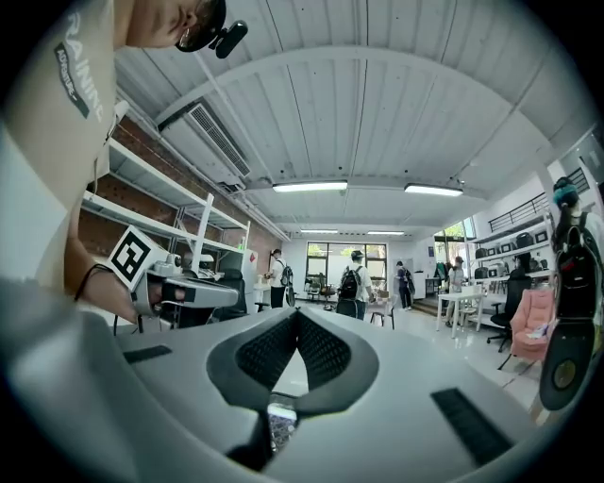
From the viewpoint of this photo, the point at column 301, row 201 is 3.4 m away.
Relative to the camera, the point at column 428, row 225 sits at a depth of 3.5 m.
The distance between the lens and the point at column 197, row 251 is 1.4 m.
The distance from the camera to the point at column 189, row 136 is 1.2 m.
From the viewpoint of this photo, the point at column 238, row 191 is 2.4 m away.
